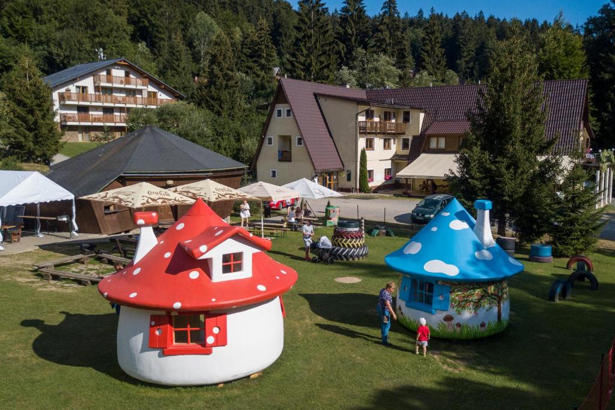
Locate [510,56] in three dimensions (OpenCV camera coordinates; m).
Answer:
(10.16, -7.44, 25.62)

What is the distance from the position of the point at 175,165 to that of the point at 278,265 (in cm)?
1784

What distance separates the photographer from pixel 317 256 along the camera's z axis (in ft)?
72.5

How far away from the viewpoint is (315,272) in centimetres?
1945

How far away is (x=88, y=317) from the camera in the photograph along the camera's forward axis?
14.1 metres

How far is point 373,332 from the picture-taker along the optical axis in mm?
13562

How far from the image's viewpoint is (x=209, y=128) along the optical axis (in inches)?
1917

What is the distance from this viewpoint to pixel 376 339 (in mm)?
13078

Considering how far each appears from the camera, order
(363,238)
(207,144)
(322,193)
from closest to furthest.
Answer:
(363,238) < (322,193) < (207,144)

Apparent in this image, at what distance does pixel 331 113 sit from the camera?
1805 inches

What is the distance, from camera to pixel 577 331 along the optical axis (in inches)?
544

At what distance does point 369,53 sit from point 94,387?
6817 centimetres

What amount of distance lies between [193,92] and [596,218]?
188 feet

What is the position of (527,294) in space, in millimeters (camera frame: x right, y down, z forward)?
(7423, 3026, 17281)

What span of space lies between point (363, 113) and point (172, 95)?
33836 mm

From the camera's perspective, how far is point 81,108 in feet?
198

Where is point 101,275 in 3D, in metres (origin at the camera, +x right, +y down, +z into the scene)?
(-7.23, 2.47, 17.95)

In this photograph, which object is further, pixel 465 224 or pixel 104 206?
pixel 104 206

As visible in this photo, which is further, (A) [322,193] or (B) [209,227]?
(A) [322,193]

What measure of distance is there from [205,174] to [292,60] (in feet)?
147

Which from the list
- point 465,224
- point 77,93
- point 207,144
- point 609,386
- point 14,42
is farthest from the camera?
point 14,42

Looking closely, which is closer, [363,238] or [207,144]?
[363,238]

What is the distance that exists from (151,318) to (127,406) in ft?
5.33
